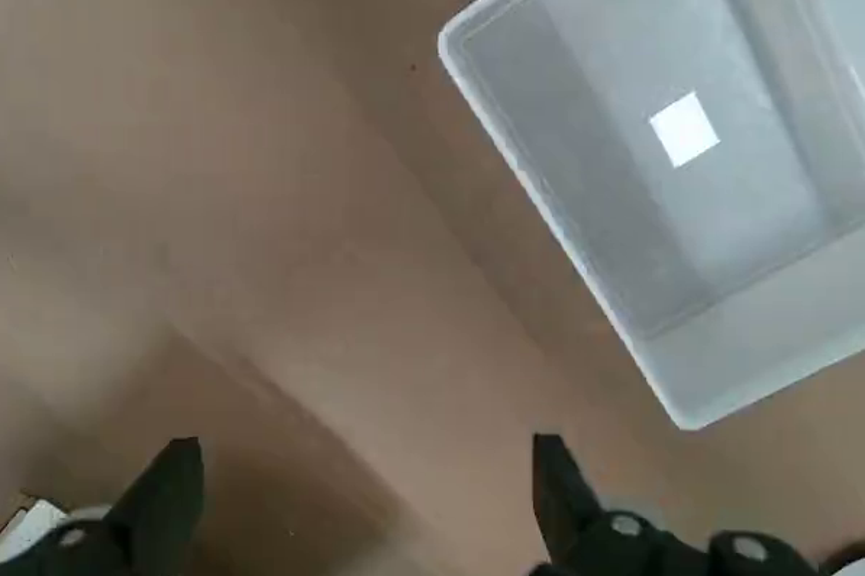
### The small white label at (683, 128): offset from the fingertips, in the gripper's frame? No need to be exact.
Right: 0.21 meters, up: 0.11 meters and forward: 0.27 meters

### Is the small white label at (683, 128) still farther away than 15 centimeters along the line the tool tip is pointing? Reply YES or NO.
YES

